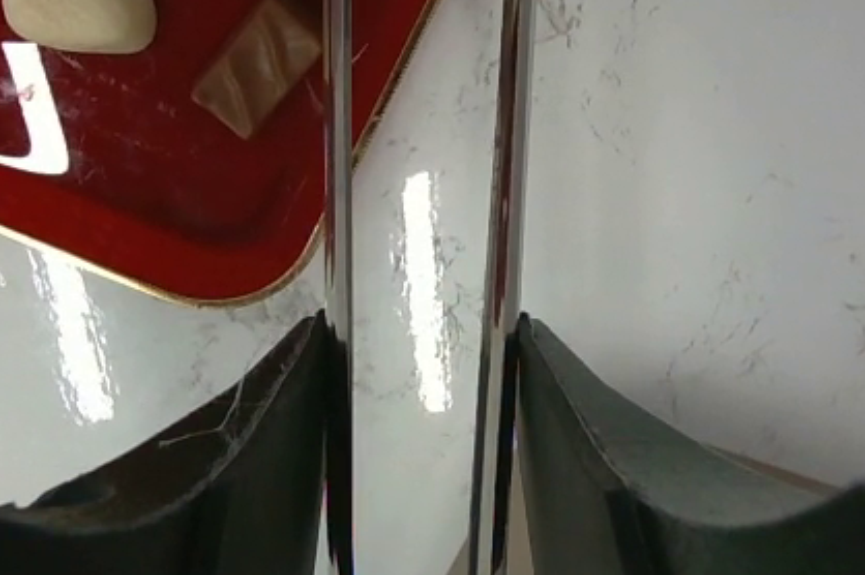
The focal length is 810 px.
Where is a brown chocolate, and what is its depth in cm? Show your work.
Location: (276, 44)
Endpoints: (218, 117), (301, 14)
Size in the image = sqrt((301 - 218)^2 + (117 - 14)^2) = 132 px
Physical size ≈ 3.3 cm
Depth = focal length * physical size / size in the image = 810 * 3.3 / 132 = 20.2 cm
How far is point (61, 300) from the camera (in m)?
0.23
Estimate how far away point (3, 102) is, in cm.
21.1
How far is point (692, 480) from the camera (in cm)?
7.8
